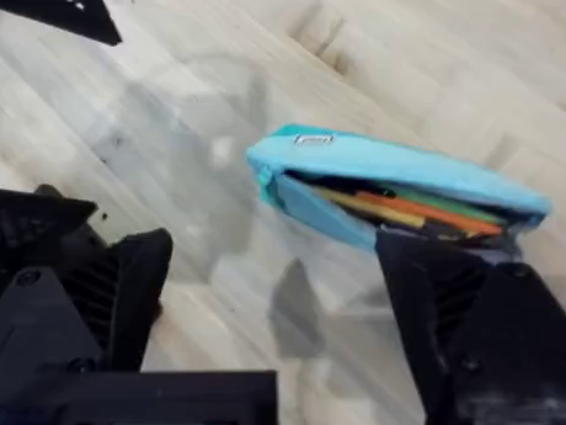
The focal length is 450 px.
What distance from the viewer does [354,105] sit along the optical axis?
16.78 inches

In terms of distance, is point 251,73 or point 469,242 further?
point 251,73

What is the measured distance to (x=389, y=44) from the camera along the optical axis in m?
0.42

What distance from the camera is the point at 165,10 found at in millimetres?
488

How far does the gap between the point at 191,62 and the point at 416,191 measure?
271 mm

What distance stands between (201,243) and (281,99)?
0.538 ft

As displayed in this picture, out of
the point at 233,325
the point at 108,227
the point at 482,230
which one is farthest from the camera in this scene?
the point at 108,227

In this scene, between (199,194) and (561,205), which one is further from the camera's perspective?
(199,194)

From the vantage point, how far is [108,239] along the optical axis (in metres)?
0.47

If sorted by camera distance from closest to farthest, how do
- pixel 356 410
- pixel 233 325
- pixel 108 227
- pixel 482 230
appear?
1. pixel 482 230
2. pixel 356 410
3. pixel 233 325
4. pixel 108 227

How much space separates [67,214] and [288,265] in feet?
0.74

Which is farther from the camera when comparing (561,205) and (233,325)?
(233,325)

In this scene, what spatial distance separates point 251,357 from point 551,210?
0.28 metres

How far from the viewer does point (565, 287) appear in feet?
1.21

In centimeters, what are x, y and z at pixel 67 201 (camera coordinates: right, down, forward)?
(-11.8, -0.6, 24.2)

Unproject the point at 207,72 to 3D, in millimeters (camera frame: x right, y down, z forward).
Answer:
(-79, -147, 467)

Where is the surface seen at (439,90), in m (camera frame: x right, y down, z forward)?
(0.141, -0.110, 0.409)

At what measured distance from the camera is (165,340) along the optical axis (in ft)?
1.47

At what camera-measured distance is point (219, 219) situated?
447mm

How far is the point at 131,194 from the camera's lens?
18.67 inches

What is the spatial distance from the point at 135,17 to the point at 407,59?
300 millimetres

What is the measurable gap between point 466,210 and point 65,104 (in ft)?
1.43

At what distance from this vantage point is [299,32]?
0.45 metres
